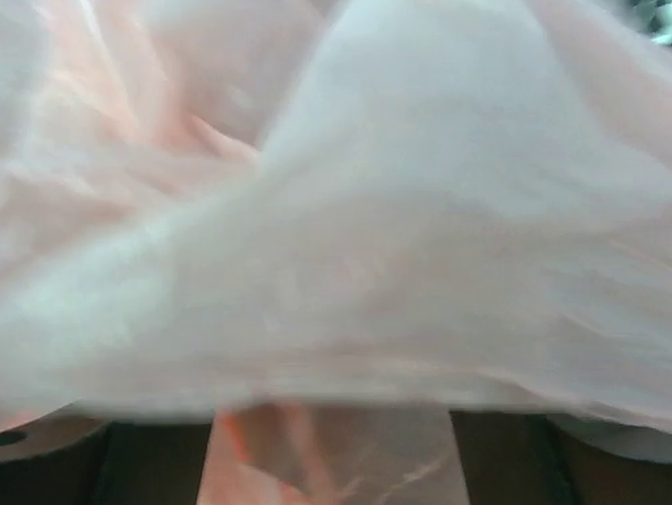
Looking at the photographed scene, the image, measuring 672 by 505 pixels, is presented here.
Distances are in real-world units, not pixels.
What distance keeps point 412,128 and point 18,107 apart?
0.192 metres

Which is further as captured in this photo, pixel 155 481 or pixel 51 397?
pixel 51 397

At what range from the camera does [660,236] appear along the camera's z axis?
0.186 meters

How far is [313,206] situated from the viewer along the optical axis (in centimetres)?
20.4

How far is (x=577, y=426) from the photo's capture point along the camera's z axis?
0.258 ft

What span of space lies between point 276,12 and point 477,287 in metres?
0.146

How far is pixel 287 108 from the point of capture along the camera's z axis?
22.5 cm

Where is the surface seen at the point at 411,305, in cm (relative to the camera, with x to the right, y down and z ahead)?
(2.8, 1.9, 19.3)

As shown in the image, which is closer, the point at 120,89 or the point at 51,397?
the point at 51,397

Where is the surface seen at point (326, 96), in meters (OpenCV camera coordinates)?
(-0.004, -0.063, 0.218)

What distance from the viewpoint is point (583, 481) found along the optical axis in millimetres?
65

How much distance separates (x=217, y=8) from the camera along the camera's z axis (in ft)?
0.777

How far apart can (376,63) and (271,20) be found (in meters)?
0.054

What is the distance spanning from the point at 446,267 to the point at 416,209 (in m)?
0.025

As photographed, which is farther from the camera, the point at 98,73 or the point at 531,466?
the point at 98,73

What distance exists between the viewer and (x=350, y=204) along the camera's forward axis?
0.204m

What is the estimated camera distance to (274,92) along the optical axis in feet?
0.755

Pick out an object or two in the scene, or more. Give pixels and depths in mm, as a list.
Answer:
- bag (345, 213): 203 mm
